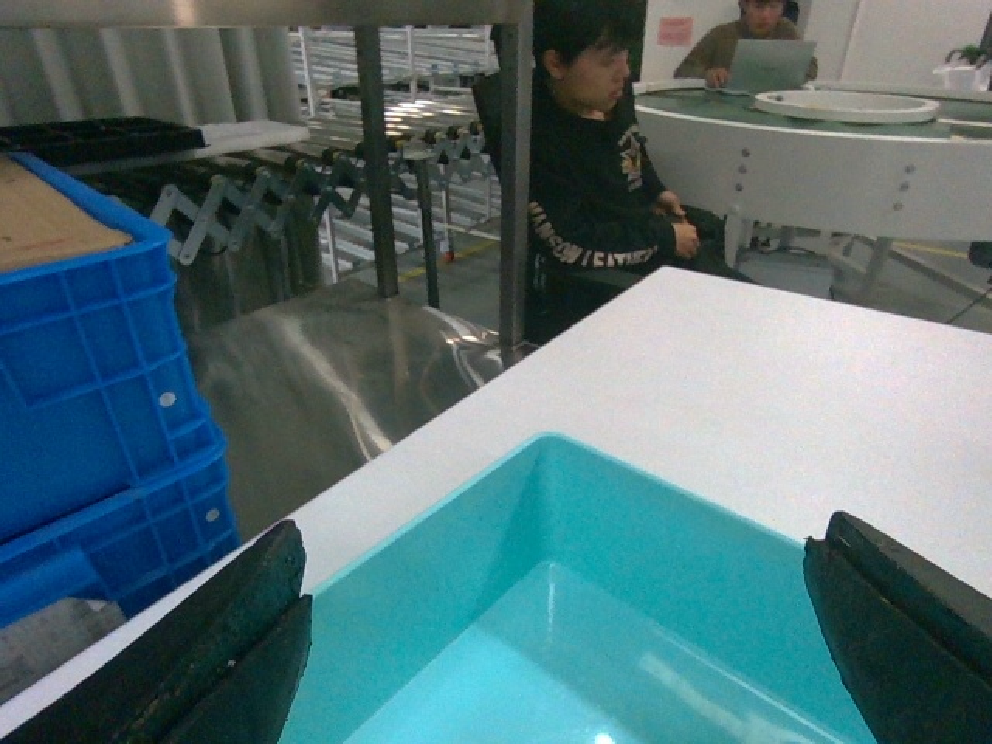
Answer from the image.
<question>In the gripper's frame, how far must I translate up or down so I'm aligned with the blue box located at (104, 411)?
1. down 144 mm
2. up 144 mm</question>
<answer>1</answer>
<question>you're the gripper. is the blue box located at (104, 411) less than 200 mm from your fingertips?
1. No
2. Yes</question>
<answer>1</answer>
